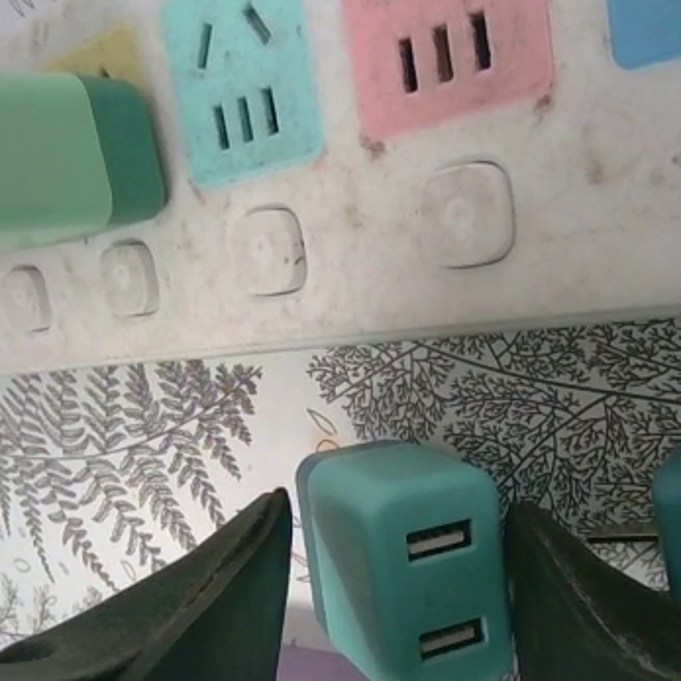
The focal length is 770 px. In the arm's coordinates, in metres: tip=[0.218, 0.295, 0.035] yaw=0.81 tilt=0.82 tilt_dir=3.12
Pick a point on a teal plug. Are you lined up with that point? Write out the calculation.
Teal plug: pixel (407, 599)
Spot straight below the gripper: (397, 518)
Offset right in the image ≈ 0.015 m
Offset up in the image ≈ -0.003 m
Image right, in the arm's axes = (cos(yaw), sin(yaw)) = (cos(0.81), sin(0.81)) = (0.689, 0.724)
Image up, in the arm's axes = (-sin(yaw), cos(yaw)) = (-0.724, 0.689)
Move = offset right × image right + offset up × image up = 0.015 × (0.689, 0.724) + (-0.003) × (-0.724, 0.689) = (0.013, 0.009) m
New position = tip + move = (0.218, 0.295) + (0.013, 0.009) = (0.231, 0.304) m
Distance to move = √(0.013² + 0.009²) = 0.016 m
Lined up (within 0.02 m)? 0.016 < 0.02, so yes
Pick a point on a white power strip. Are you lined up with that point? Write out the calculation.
White power strip: pixel (560, 207)
Spot straight below the gripper: (397, 518)
Offset right in the image ≈ 0.033 m
Offset up in the image ≈ 0.059 m
Image right, in the arm's axes = (cos(yaw), sin(yaw)) = (cos(0.81), sin(0.81)) = (0.689, 0.724)
Image up, in the arm's axes = (-sin(yaw), cos(yaw)) = (-0.724, 0.689)
Move = offset right × image right + offset up × image up = 0.033 × (0.689, 0.724) + 0.059 × (-0.724, 0.689) = (-0.020, 0.065) m
New position = tip + move = (0.218, 0.295) + (-0.020, 0.065) = (0.198, 0.360) m
Distance to move = √((-0.020)² + 0.065²) = 0.068 m
Lined up (within 0.02 m)? 0.068 ≥ 0.02, so no
